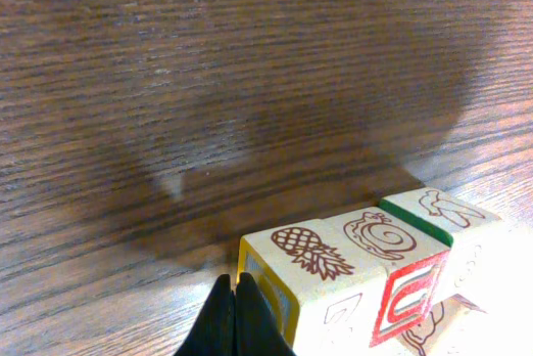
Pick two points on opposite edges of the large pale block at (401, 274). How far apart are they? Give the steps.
Actual size ≈ 3.9 cm
Opposite edges: (377, 208), (418, 321)
Apparent size = √((418 - 377)² + (321 - 208)²) = 120 px
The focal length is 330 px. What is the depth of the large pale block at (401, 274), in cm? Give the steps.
Distance from the camera = focal length × actual size / apparent size = 330 × 3.9 / 120 = 10.7 cm
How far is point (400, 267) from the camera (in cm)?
9.2
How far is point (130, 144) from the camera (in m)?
0.076
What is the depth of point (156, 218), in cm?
8.6
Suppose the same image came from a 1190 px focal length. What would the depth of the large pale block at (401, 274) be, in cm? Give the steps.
Distance from the camera = focal length × actual size / apparent size = 1190 × 3.9 / 120 = 38.7 cm
